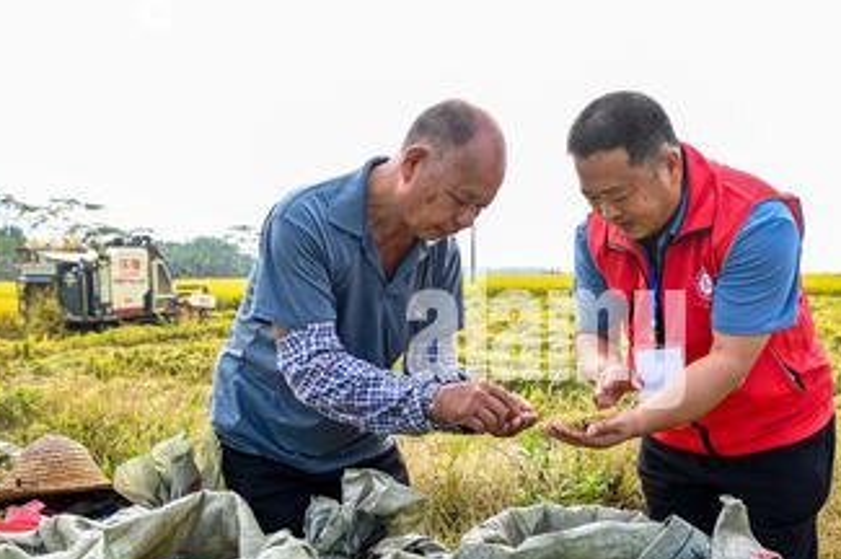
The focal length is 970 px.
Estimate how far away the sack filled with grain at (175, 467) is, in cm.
255.5
